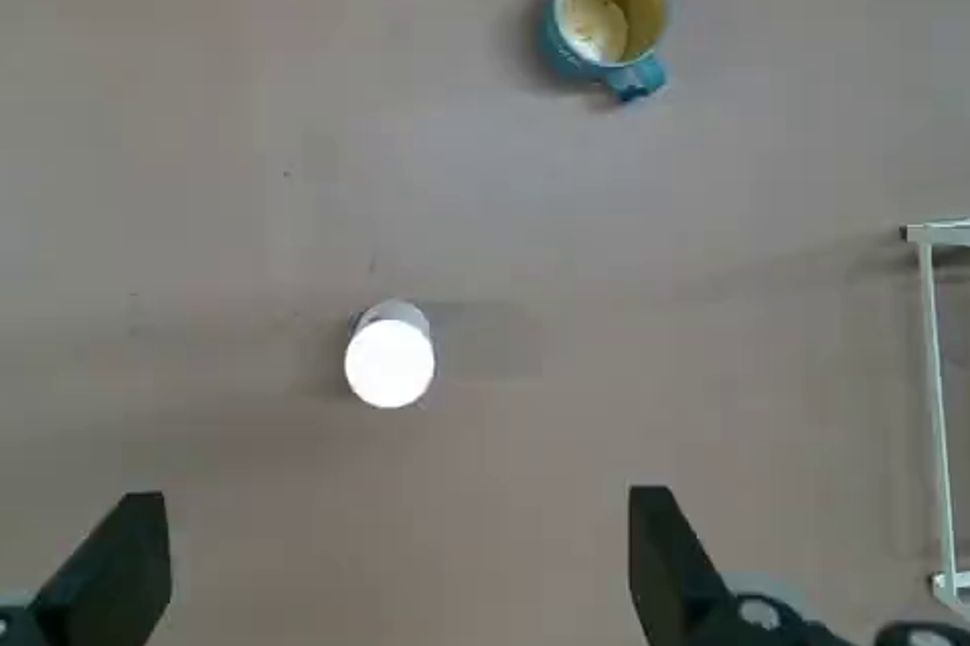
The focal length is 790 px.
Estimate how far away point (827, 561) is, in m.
0.636
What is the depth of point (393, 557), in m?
0.623
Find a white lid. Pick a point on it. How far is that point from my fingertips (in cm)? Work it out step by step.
Where the fingertips would meet: pixel (405, 492), depth ≈ 15.6 cm
White lid: pixel (389, 355), depth ≈ 50.8 cm
Forward = object depth - fingertip depth = 50.8 - 15.6 = 35.2 cm
Right of the fingertips ≈ -2.9 cm
Down from the fingertips ≈ 3.4 cm
Straight-line distance = √(forward² + right² + down²) = √(35.2² + (-2.9)² + 3.4²) = 35.5 cm
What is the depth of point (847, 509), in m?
0.636
